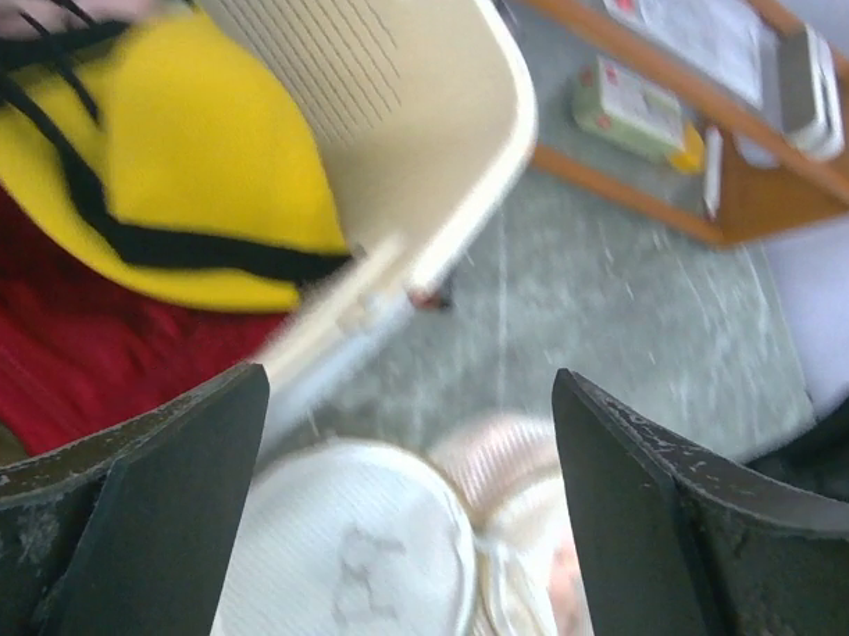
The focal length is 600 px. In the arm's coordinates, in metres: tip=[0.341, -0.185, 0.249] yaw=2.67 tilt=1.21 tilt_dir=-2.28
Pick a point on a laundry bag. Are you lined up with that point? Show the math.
Laundry bag: pixel (375, 553)
Spot straight below the gripper: (307, 399)
Offset right in the image: about 0.107 m
Offset up in the image: about -0.075 m
Image right, in the arm's axes = (cos(yaw), sin(yaw)) = (cos(2.67), sin(2.67)) = (-0.891, 0.454)
Image up, in the arm's axes = (-sin(yaw), cos(yaw)) = (-0.454, -0.891)
Move = offset right * image right + offset up * image up = 0.107 * (-0.891, 0.454) + (-0.075) * (-0.454, -0.891) = (-0.061, 0.115) m
Target = tip + move = (0.341, -0.185) + (-0.061, 0.115) = (0.280, -0.070) m
Distance to move = sqrt((-0.061)^2 + 0.115^2) = 0.130 m
Lined up (within 0.02 m)? 0.130 >= 0.02, so no
